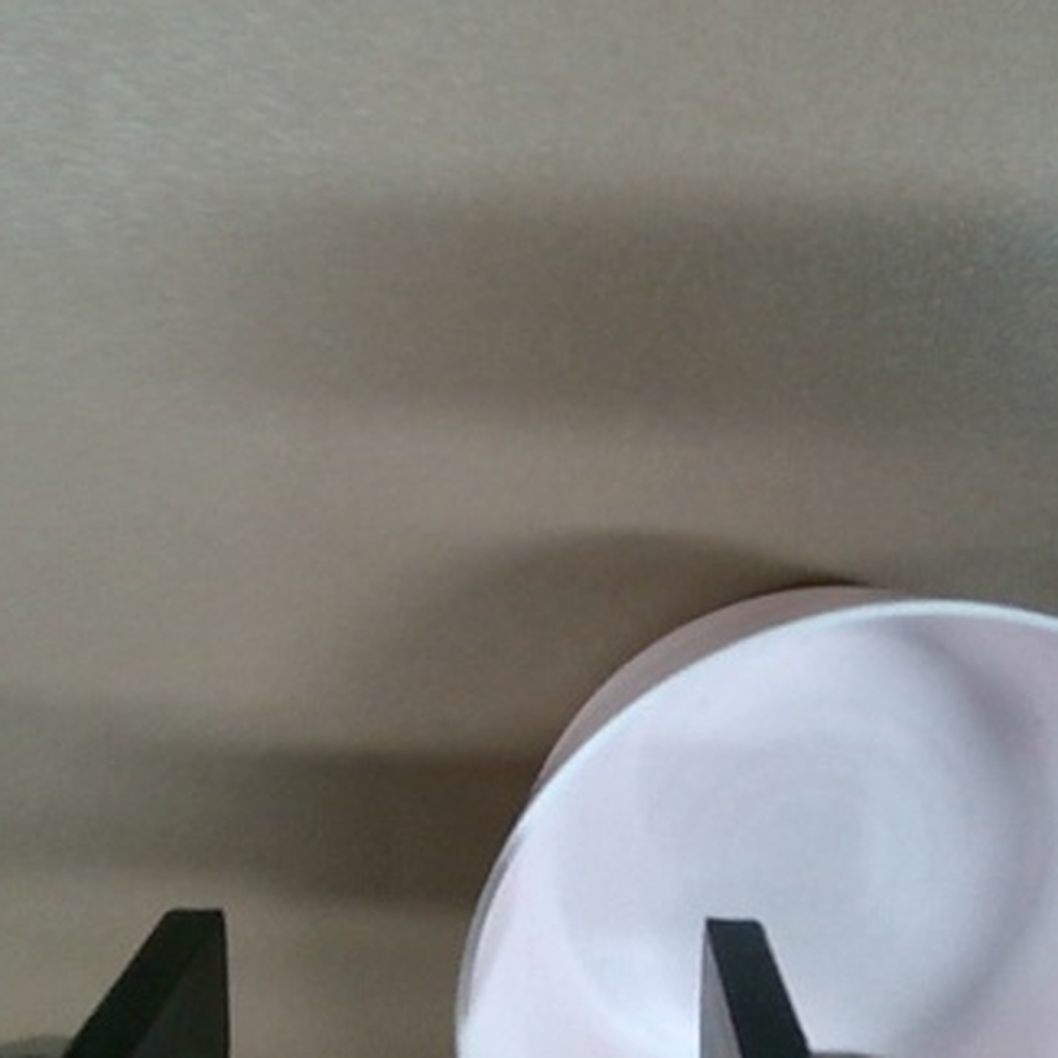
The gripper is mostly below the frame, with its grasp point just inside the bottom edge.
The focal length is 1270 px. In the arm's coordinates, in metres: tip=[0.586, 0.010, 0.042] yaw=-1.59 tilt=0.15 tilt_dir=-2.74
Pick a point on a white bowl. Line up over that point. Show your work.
White bowl: at (1020, 861)
Spot straight below the gripper: (461, 986)
Offset right in the picture ≈ 0.093 m
Offset up in the picture ≈ -0.002 m
Picture right, in the arm's axes = (cos(yaw), sin(yaw)) = (cos(-1.59), sin(-1.59)) = (-0.019, -1.000)
Picture up, in the arm's axes = (-sin(yaw), cos(yaw)) = (1.000, -0.019)
Move = offset right · picture right + offset up · picture up = 0.093 · (-0.019, -1.000) + (-0.002) · (1.000, -0.019) = (-0.004, -0.093) m
Target = tip + move = (0.586, 0.010) + (-0.004, -0.093) = (0.582, -0.083) m
Distance to move = √((-0.004)² + (-0.093)²) = 0.093 m
Lined up before the move (within 0.02 m)? 0.093 ≥ 0.02, so no
